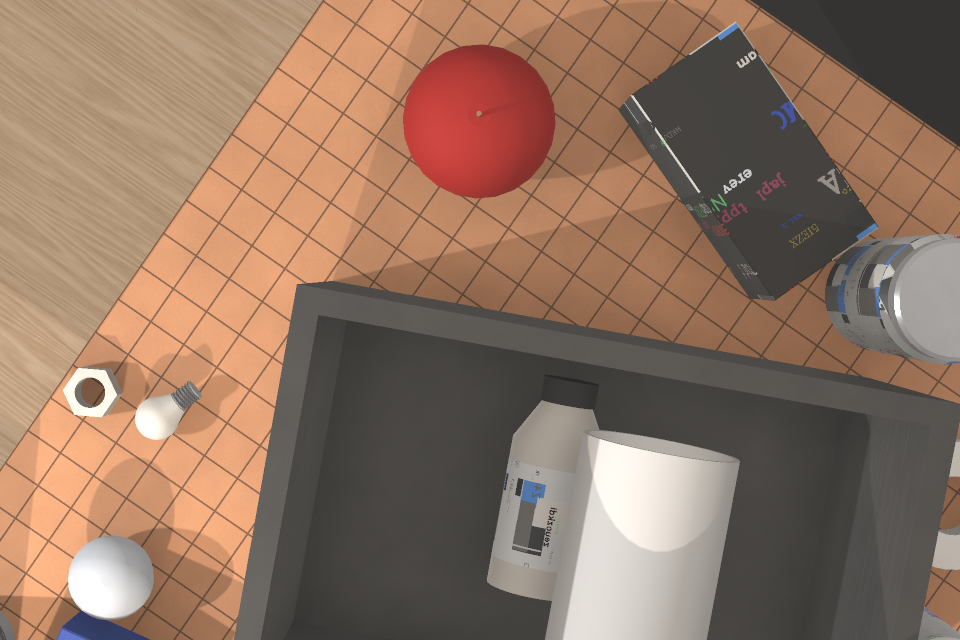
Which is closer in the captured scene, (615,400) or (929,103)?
(615,400)

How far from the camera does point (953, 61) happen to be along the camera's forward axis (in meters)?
1.186

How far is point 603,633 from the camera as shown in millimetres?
773

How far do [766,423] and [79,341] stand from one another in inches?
36.52

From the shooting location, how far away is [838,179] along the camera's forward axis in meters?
0.800

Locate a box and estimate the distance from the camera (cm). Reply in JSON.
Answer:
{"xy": [747, 166], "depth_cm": 80.0}

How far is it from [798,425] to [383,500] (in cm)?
23.1

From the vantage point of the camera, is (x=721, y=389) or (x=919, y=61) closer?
(x=721, y=389)

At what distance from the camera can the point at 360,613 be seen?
88.1cm

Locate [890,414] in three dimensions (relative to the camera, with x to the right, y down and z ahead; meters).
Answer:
(0.182, 0.042, 0.710)

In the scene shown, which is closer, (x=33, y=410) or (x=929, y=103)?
(x=929, y=103)

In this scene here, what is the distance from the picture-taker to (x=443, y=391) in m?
0.877

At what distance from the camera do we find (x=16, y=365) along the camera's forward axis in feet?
5.300

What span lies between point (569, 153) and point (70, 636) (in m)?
0.370

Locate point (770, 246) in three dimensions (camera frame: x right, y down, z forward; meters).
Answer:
(0.145, -0.037, 0.801)

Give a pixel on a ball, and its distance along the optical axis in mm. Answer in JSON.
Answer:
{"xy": [110, 577], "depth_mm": 839}

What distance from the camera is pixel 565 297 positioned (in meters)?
0.878

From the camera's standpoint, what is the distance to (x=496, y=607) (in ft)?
2.889

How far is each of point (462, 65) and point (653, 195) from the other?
13.8 centimetres
